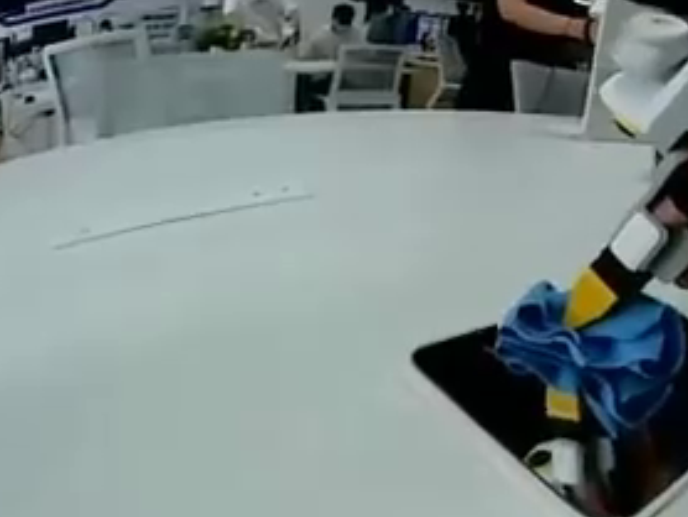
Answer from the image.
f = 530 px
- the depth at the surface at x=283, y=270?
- 44.9cm
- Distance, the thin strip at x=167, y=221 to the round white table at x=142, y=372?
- 30.4cm
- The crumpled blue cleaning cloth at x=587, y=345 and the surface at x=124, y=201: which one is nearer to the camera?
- the crumpled blue cleaning cloth at x=587, y=345
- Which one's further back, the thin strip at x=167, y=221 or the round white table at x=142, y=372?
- the thin strip
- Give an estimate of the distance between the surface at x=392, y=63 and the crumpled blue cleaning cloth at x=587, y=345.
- 354.4cm
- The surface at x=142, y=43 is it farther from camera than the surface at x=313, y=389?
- yes
